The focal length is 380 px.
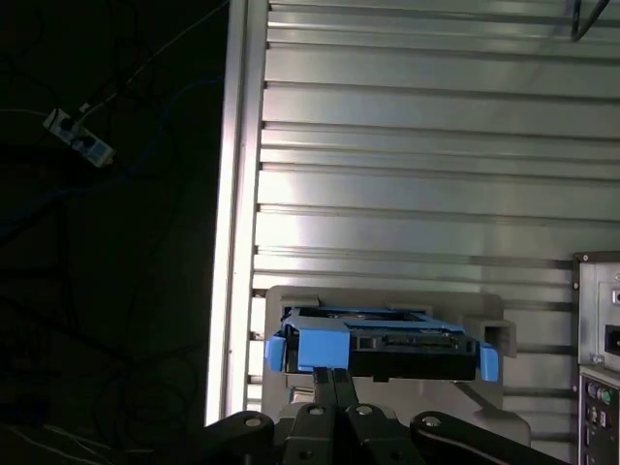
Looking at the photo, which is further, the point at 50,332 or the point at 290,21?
the point at 50,332

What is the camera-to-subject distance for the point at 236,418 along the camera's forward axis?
0.347ft

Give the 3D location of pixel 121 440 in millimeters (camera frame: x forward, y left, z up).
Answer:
(1163, 579, -622)

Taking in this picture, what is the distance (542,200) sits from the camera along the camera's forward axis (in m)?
0.36

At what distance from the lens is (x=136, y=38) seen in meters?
1.23

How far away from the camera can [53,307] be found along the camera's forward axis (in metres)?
1.17

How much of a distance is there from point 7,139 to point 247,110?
1.23m

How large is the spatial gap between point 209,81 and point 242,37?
94.6cm

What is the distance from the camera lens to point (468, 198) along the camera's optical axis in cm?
36.3

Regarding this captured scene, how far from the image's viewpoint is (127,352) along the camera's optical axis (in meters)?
1.17

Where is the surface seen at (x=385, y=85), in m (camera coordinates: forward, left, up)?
(0.370, -0.073, 0.147)

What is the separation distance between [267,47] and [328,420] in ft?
1.18

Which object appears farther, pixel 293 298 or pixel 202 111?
pixel 202 111

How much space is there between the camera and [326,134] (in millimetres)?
367

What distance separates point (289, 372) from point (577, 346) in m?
0.30

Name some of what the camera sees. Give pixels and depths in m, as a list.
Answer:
- disk [387, 344]: 0.202 m
- pale holder [281, 300]: 0.329 m

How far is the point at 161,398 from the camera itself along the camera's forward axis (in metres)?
1.17

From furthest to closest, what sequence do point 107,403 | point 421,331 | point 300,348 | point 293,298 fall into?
point 107,403, point 293,298, point 421,331, point 300,348
